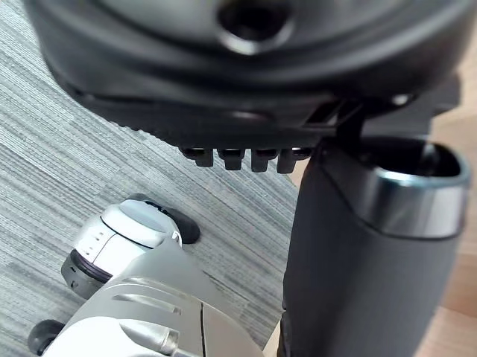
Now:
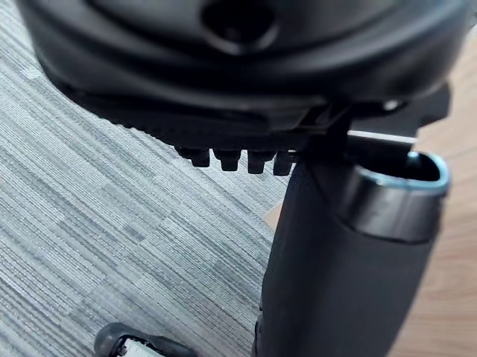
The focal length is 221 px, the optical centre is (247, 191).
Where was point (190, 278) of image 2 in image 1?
[189, 172]
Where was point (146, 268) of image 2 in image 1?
[152, 163]
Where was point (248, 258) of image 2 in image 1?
hidden
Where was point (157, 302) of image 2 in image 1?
[164, 187]
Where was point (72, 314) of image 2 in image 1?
[101, 193]
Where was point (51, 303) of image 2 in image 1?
[83, 185]
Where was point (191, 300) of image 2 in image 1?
[190, 188]
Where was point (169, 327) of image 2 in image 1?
[175, 205]
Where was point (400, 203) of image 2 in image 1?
moved
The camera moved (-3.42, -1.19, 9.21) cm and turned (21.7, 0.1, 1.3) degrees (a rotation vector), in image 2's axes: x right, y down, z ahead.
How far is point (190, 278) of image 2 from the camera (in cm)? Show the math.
Match in image 1: (189, 172)
Lens distortion: small
Without the rotation = (189, 172) rotated by (-21.7, -0.1, -1.3) degrees = (187, 259)
Disparity in y = 259 − 278 = -19 px
Pixels from centre = 259 − 191 = 68 px
Depth = (focal length × move down − pixels from centre × move ahead) ÷ disparity = (221 × (-1.19) − 68 × 9.21) ÷ (-19) = (-262.99 − 626.28) ÷ (-19) = -889.27 ÷ (-19) = 46.8 cm
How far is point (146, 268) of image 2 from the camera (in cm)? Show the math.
Match in image 1: (152, 163)
Lens distortion: small
Without the rotation = (152, 163) rotated by (-21.7, -0.1, -1.3) degrees = (149, 250)
Disparity in y = 250 − 268 = -18 px
Pixels from centre = 250 − 191 = 59 px
Depth = (focal length × move down − pixels from centre × move ahead) ÷ disparity = (221 × (-1.19) − 59 × 9.21) ÷ (-18) = (-262.99 − 543.39) ÷ (-18) = -806.38 ÷ (-18) = 44.8 cm
